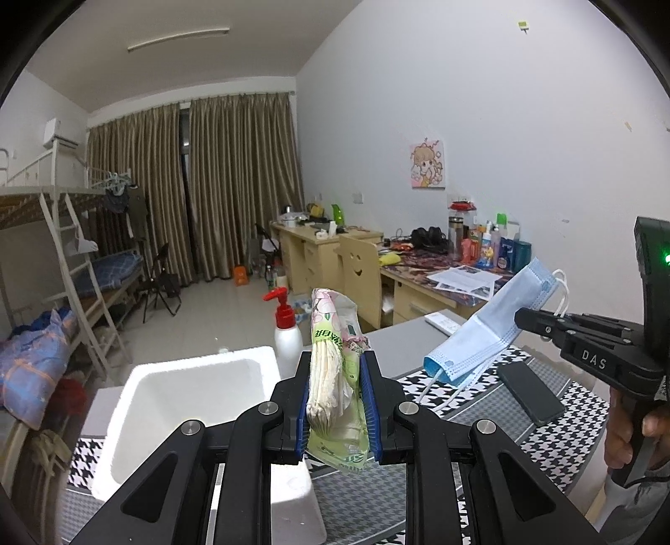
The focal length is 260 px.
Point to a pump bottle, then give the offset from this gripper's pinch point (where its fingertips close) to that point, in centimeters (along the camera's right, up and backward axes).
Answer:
(287, 335), offset (-6.7, -2.3, -20.6)

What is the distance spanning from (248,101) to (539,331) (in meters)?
4.170

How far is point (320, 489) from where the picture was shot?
0.249m

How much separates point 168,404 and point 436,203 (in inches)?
63.09

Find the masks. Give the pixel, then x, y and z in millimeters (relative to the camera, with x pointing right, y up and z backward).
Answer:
(481,340), at (127, -43, -200)

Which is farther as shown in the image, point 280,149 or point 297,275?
point 280,149

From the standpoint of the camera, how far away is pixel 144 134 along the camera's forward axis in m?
2.340

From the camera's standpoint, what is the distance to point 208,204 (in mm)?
3147

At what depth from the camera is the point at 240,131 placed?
2991 mm

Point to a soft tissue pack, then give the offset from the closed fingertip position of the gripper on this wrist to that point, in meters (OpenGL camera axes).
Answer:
(330, 327), offset (-0.003, 0.019, 0.020)

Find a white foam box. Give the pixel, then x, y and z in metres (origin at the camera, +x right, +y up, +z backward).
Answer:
(201,362), at (-0.147, -0.076, -0.243)

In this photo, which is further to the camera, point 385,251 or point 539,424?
point 385,251

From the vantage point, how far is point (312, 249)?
1976mm

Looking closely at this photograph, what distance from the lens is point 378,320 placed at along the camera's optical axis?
1.231 m

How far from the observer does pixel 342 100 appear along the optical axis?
6.811ft

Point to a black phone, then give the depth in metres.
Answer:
[529,392], 0.337 metres

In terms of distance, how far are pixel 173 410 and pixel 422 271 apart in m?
0.995

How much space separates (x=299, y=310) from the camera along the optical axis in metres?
1.865

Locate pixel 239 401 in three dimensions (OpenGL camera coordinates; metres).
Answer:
(-0.112, -0.125, -0.261)

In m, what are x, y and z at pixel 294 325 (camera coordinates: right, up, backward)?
(-0.059, -0.046, -0.348)

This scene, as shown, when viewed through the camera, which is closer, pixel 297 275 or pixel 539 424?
pixel 539 424

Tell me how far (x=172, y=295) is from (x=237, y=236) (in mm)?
1274
